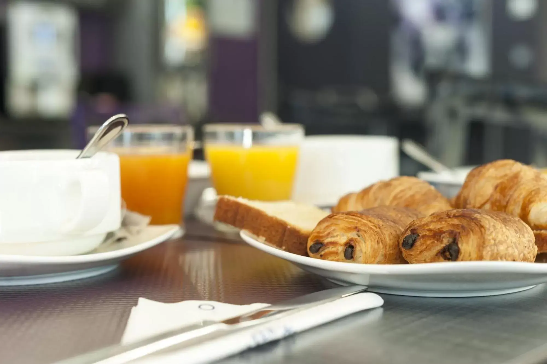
<question>Does the slice of bread seen at (271, 221) appear deeper in the image than the silver knife seen at (208, 329)? (Y/N)</question>
<answer>Y.</answer>
<question>What's the distance to the white container seen at (343, 166) from the camera position? Reply in plain English.</question>
<answer>The white container seen at (343, 166) sits 80.4 centimetres from the camera.</answer>
<question>Is the flaky croissant seen at (467, 237) less than 60 centimetres from the camera? (Y/N)</question>
<answer>Y.</answer>
<question>How far into the scene is the drinking glass seen at (154, 169), counting from the camera? Reply in plain English.</question>
<answer>Looking through the camera, the drinking glass seen at (154, 169) is about 72.2 centimetres away.</answer>
<question>The spot at (483, 300) is how far from the camera? Reply in plain English.</question>
<answer>The scene depth at the spot at (483, 300) is 51.9 centimetres.</answer>
